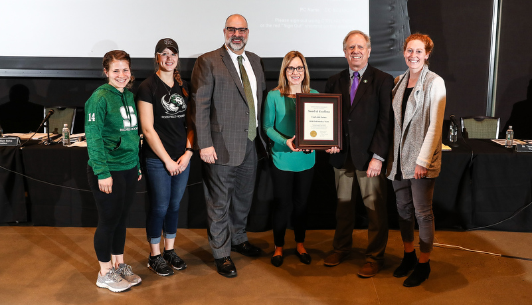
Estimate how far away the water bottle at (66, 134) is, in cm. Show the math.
Endpoints: (64, 123), (66, 146)
Actual size ≈ 20.9 cm
Apparent size = √((66 - 64)² + (146 - 123)²) = 23 px
Focal length ≈ 400 px
Depth = focal length × actual size / apparent size = 400 × 20.9 / 23 = 363.5 cm
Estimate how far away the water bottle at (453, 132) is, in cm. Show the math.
Endpoints: (452, 122), (452, 142)
Actual size ≈ 18.8 cm
Apparent size = 142 - 122 = 20 px
Depth = focal length × actual size / apparent size = 400 × 18.8 / 20 = 376.0 cm
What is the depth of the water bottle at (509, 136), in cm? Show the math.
Endpoints: (510, 125), (509, 148)
Actual size ≈ 20.4 cm
Apparent size = √((510 - 509)² + (148 - 125)²) = 23 px
Depth = focal length × actual size / apparent size = 400 × 20.4 / 23 = 354.8 cm
